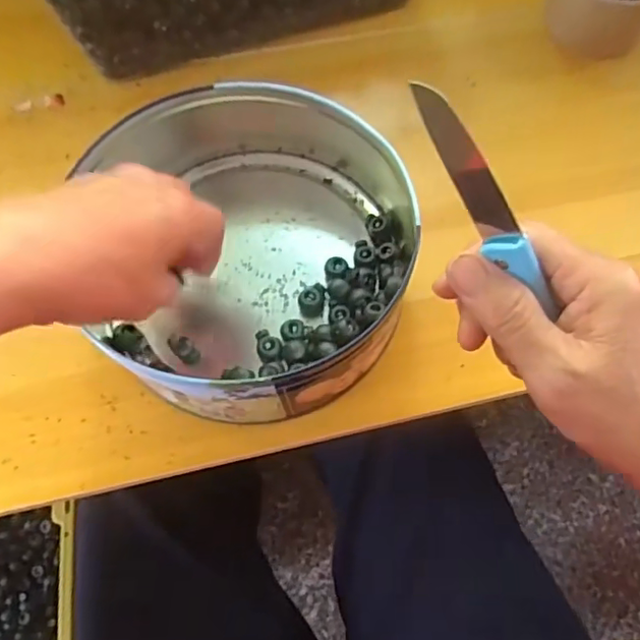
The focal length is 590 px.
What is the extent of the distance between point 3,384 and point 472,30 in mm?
411

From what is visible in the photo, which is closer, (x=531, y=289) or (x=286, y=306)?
(x=531, y=289)

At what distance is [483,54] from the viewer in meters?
0.445

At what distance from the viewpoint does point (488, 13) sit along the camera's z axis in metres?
0.452

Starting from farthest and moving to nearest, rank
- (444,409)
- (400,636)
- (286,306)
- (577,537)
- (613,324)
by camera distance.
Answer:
(577,537)
(400,636)
(286,306)
(444,409)
(613,324)

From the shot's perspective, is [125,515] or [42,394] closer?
[42,394]

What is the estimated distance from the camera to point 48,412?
0.371m

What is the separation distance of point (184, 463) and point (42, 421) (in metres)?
0.091

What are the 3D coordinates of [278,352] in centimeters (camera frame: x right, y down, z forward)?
(-2.4, 2.0, 36.3)

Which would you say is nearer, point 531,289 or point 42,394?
point 531,289

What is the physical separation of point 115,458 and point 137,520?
123 mm

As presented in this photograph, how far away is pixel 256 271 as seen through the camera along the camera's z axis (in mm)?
394

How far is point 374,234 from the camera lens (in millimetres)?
401

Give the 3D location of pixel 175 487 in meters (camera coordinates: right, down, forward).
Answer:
(-0.113, 0.133, 0.477)

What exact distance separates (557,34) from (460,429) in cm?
32.1

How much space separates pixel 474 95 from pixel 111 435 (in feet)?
1.136

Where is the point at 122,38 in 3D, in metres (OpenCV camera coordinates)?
(-0.131, -0.189, 0.421)

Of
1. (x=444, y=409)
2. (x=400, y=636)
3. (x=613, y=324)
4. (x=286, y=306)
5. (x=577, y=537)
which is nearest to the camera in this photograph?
(x=613, y=324)

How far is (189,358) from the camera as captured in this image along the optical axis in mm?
369

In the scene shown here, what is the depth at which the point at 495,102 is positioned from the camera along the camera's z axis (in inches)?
17.55

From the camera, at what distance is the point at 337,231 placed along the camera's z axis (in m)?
0.401

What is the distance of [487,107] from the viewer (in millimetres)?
444
